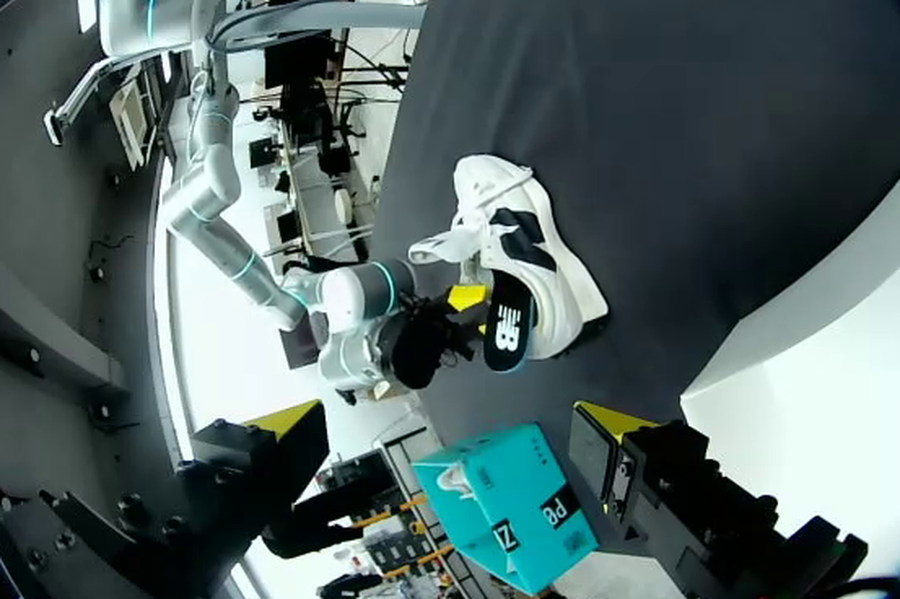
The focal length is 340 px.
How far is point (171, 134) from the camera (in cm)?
376.9
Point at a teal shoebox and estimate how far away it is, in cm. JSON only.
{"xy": [523, 526], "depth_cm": 43.2}
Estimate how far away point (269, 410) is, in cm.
284.4
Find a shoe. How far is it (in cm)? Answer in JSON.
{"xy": [505, 214], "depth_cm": 39.2}
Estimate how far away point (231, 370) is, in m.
2.883
